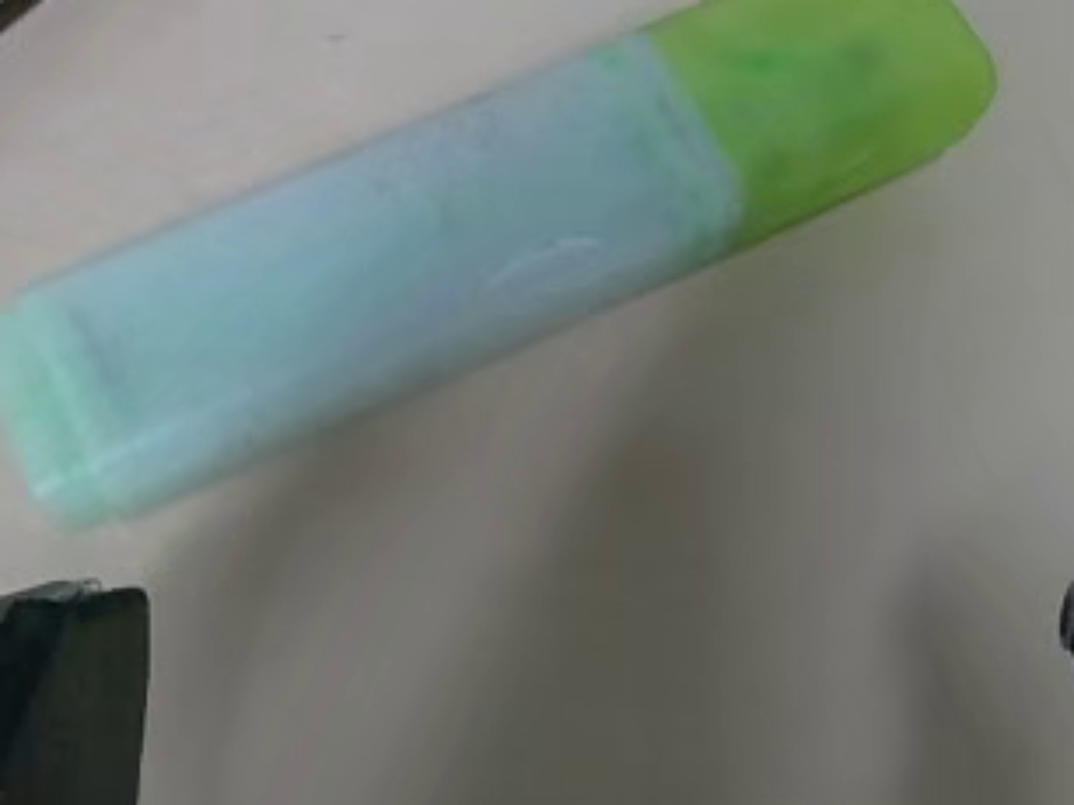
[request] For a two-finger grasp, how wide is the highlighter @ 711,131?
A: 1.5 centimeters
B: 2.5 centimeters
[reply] B: 2.5 centimeters
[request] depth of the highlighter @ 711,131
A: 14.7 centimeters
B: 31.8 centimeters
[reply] A: 14.7 centimeters
